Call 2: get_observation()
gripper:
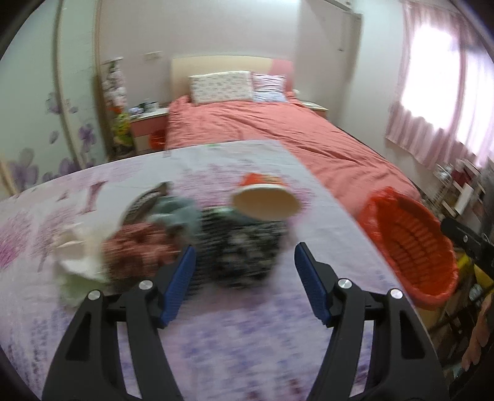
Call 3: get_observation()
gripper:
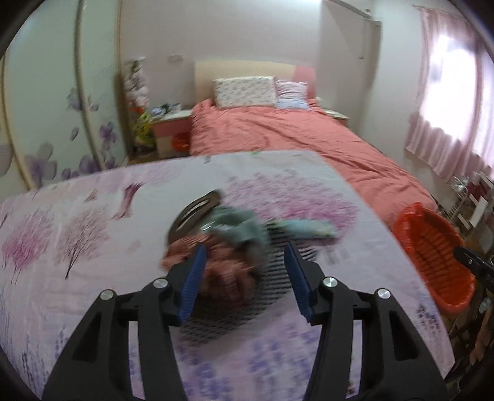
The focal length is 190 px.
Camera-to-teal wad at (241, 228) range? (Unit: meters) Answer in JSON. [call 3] {"value_m": 0.193}
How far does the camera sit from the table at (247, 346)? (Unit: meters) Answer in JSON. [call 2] {"value_m": 0.136}
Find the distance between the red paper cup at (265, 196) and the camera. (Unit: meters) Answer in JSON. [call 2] {"value_m": 0.226}
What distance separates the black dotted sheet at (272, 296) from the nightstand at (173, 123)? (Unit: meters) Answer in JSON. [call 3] {"value_m": 1.851}
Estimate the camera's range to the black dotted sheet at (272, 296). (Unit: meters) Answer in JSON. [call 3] {"value_m": 0.170}
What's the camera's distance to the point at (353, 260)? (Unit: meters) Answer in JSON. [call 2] {"value_m": 0.205}
